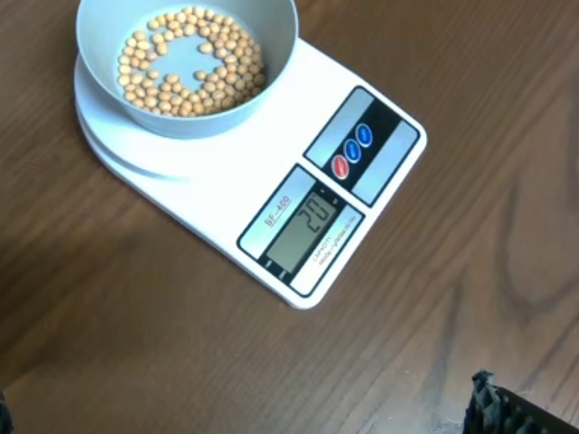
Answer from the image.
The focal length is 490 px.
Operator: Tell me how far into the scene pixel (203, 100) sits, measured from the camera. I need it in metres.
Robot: 0.294 metres
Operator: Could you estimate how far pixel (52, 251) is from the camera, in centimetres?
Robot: 29.7 centimetres
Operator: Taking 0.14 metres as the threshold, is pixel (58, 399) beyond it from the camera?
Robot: yes
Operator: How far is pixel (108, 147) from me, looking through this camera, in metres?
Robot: 0.287 metres
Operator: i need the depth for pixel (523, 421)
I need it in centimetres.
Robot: 8.5 centimetres
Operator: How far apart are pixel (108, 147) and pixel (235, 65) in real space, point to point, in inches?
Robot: 3.7 inches
